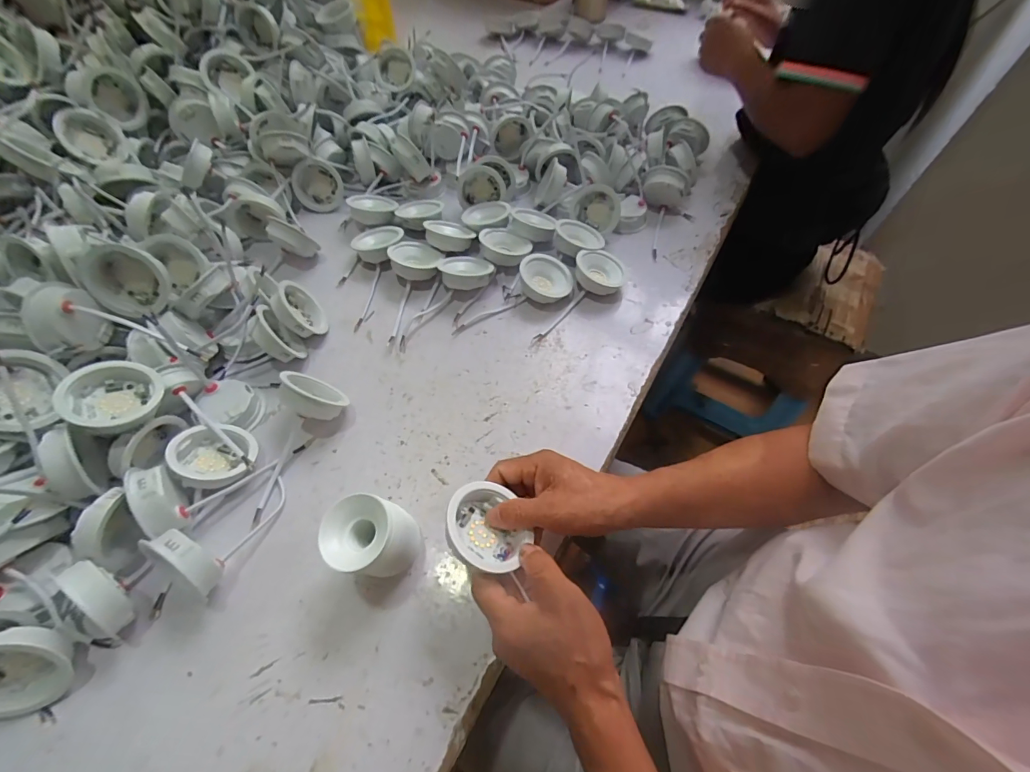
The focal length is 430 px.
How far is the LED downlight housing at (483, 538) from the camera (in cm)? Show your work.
Edge pixels: (489, 481), (489, 573)
Physical size: about 7.4 cm
Apparent size = 573 - 481 = 92 px
Depth = focal length * physical size / apparent size = 430 * 7.4 / 92 = 34.6 cm
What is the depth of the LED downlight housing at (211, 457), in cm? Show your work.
Edge pixels: (164, 457), (257, 457)
Physical size: about 9.2 cm
Apparent size = 257 - 164 = 93 px
Depth = focal length * physical size / apparent size = 430 * 9.2 / 93 = 42.5 cm
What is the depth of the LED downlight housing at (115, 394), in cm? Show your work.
Edge pixels: (52, 396), (163, 396)
Physical size: about 10.0 cm
Apparent size = 163 - 52 = 111 px
Depth = focal length * physical size / apparent size = 430 * 10.0 / 111 = 38.7 cm
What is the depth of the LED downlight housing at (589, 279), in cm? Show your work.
Edge pixels: (586, 250), (536, 343)
Physical size: about 13.3 cm
Apparent size = sqrt((586 - 536)^2 + (343 - 250)^2) = 106 px
Depth = focal length * physical size / apparent size = 430 * 13.3 / 106 = 54.0 cm
